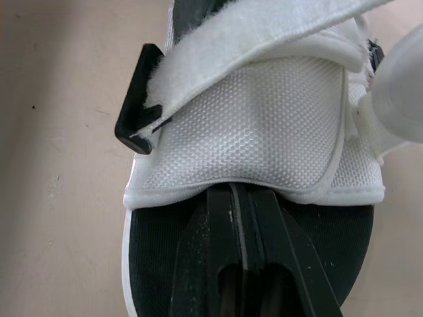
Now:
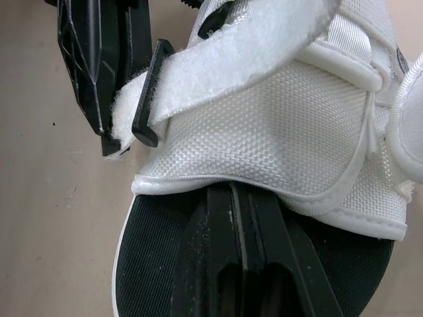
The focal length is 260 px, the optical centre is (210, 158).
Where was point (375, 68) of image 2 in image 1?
moved
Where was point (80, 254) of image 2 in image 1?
[65, 245]
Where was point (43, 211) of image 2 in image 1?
[24, 200]
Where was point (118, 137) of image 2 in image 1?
moved
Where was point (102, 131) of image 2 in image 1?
moved
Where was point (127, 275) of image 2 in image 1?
moved
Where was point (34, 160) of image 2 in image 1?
[12, 146]
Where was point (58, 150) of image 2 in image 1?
[39, 136]
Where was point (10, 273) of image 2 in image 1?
out of view
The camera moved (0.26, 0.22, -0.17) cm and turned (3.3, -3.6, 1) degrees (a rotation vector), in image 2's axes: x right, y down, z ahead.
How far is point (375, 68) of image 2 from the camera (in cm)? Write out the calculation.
Match in image 1: it moved, so can't triangulate
Depth ≈ 9.2 cm
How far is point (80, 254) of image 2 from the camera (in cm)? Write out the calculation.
Match in image 1: (65, 245)
Lens distortion: small
Corrected for the turn = (65, 245) rotated by (-3.3, 3.6, -1) degrees = (85, 261)
Shift in y = 261 - 254 = 7 px, too small to triangulate
Depth ≈ 10.6 cm
